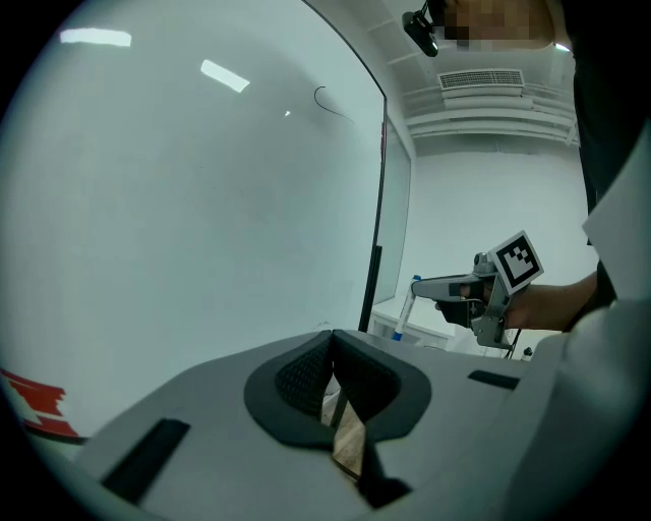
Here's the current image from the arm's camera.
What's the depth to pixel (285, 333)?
about 22.2 centimeters

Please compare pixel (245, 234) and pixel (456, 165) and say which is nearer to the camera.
pixel (245, 234)

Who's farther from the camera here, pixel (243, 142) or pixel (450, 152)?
pixel (450, 152)

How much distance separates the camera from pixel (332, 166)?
about 24.8 centimeters

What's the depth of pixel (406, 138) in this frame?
about 138.0 centimeters

